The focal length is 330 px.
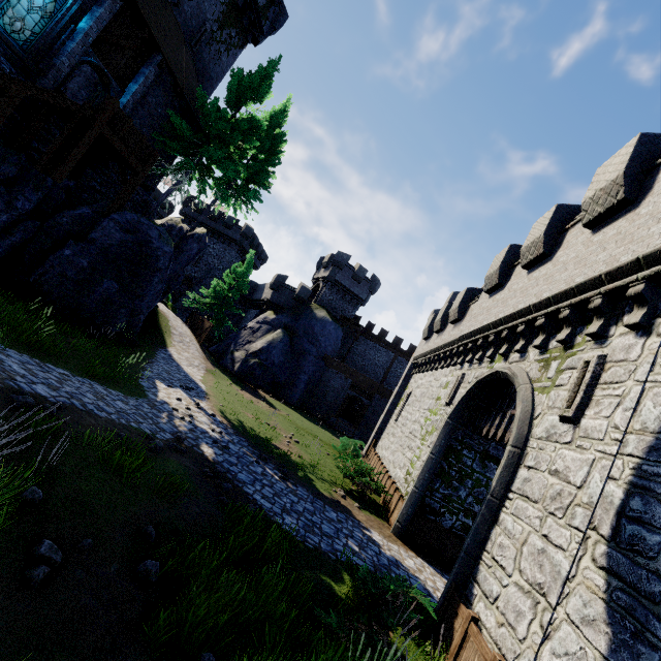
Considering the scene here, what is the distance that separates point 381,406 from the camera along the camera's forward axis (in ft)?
107

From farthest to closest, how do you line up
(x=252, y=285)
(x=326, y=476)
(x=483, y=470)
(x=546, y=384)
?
1. (x=252, y=285)
2. (x=326, y=476)
3. (x=483, y=470)
4. (x=546, y=384)

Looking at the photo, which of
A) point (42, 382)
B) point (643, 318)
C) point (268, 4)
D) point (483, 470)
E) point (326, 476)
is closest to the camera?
point (643, 318)

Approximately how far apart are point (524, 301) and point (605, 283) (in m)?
3.46

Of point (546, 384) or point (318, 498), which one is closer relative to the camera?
point (546, 384)

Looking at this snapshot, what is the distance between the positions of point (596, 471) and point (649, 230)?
4.75 metres

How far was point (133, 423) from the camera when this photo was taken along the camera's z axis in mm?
8281

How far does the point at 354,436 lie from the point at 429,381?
13.8 metres

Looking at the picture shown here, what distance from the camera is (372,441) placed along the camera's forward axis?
2447 cm

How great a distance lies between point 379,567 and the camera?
8.72 metres

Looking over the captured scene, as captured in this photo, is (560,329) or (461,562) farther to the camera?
(560,329)

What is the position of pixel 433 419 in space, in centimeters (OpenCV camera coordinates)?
(458, 398, 1474)

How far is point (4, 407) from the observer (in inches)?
196

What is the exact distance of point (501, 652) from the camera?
5.33m

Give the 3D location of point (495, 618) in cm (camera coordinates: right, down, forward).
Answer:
(289, 505, 580)

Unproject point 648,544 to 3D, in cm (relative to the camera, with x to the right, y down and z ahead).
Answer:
(401, 270, 417)

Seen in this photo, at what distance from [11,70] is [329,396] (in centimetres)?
2879

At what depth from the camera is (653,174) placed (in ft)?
24.0

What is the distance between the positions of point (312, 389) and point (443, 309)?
1682 centimetres

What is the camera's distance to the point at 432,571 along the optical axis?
1045 centimetres

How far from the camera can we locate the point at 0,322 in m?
9.34

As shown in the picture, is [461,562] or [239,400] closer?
[461,562]

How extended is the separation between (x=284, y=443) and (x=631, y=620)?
13.5 m
